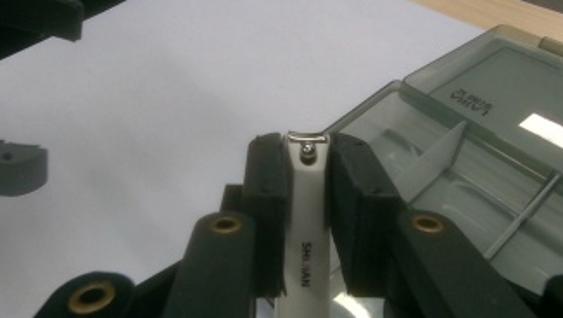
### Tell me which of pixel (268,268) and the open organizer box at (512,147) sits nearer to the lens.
That's pixel (268,268).

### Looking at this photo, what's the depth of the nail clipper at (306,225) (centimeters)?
Somewhere near 8.8 cm.

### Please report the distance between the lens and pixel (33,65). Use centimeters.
That's 34.5 cm.

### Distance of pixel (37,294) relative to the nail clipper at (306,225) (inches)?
Estimated: 7.8 in.

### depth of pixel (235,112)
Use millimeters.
It's roughly 285 mm from the lens.

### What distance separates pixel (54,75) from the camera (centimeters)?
I'd say 33.3 cm.

